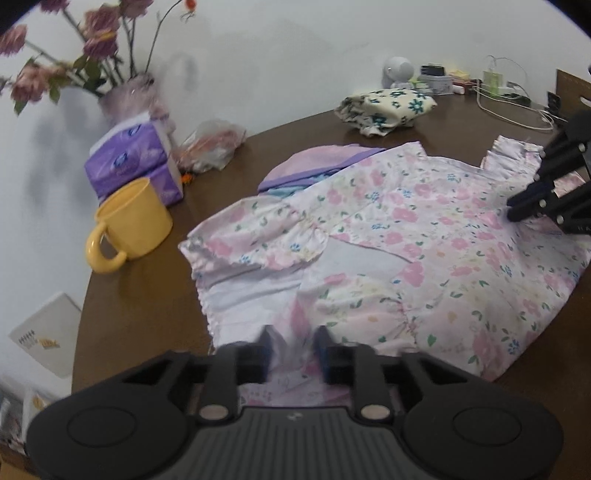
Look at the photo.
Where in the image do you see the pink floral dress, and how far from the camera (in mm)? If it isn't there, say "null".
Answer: column 425, row 229, 241 mm
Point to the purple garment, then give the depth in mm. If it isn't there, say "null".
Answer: column 318, row 163, 321 mm
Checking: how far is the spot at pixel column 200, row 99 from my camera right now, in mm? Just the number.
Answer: 522
